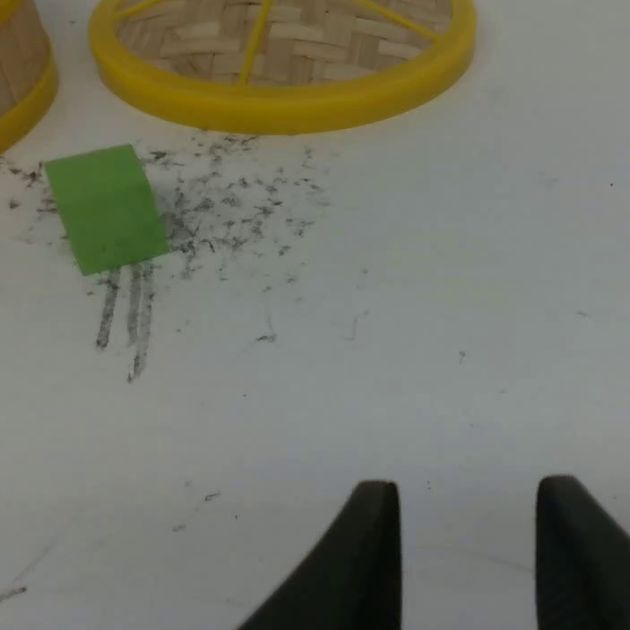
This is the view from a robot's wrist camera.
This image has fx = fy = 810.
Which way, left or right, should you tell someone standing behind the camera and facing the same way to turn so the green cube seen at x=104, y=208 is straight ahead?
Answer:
left
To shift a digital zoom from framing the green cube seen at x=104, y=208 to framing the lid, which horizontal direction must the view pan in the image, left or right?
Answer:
right
